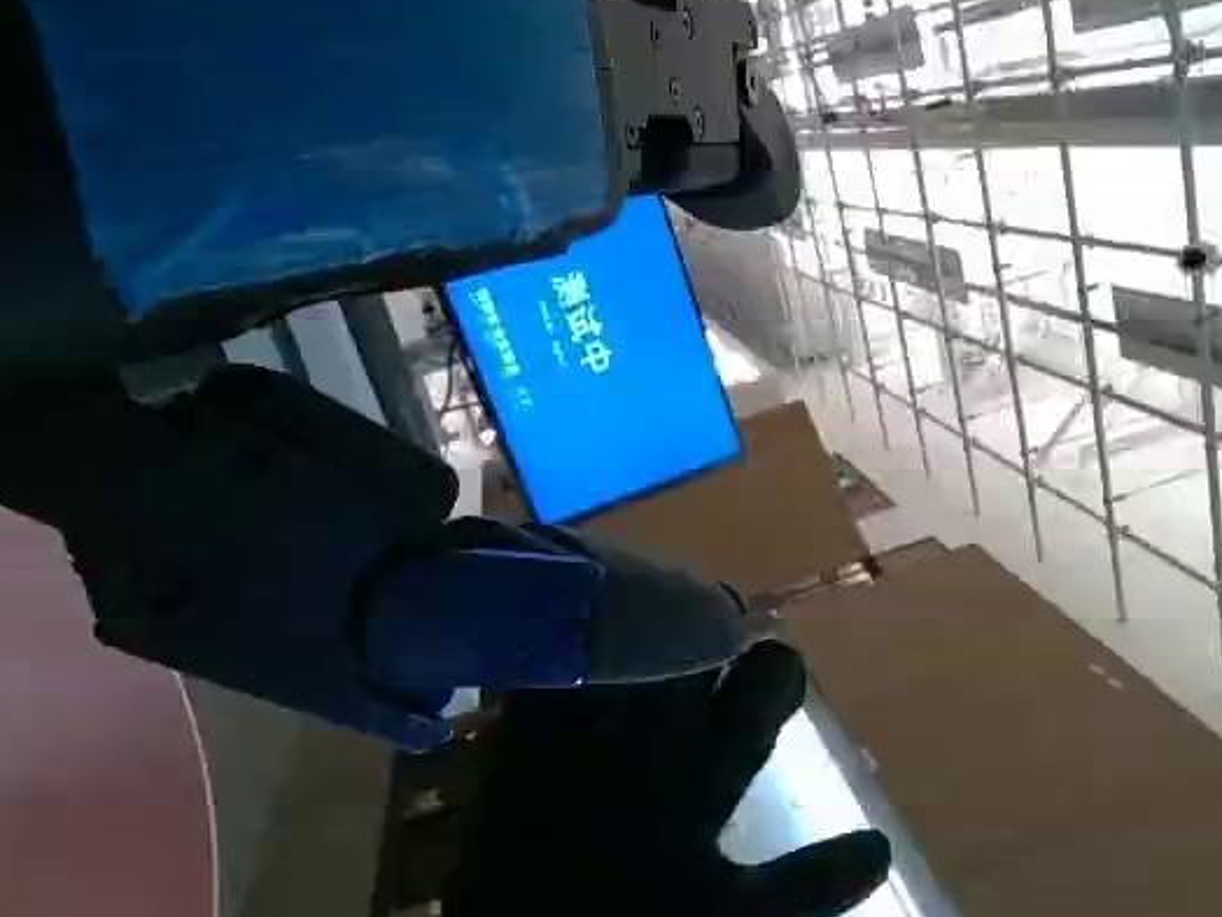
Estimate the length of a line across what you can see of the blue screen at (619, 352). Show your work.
Physical span ≈ 34.5 cm
Edges: (486, 404), (704, 320)
Span in pixels = sqrt((704 - 486)^2 + (404 - 320)^2) = 234 px
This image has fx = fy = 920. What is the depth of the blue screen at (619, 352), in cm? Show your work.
Depth = focal length * physical span / span in pixels = 920 * 34.5 / 234 = 135.6 cm
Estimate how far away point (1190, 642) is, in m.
3.214
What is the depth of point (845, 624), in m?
3.468
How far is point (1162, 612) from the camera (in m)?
3.458
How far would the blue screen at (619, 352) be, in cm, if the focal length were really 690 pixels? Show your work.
Depth = focal length * physical span / span in pixels = 690 * 34.5 / 234 = 101.7 cm
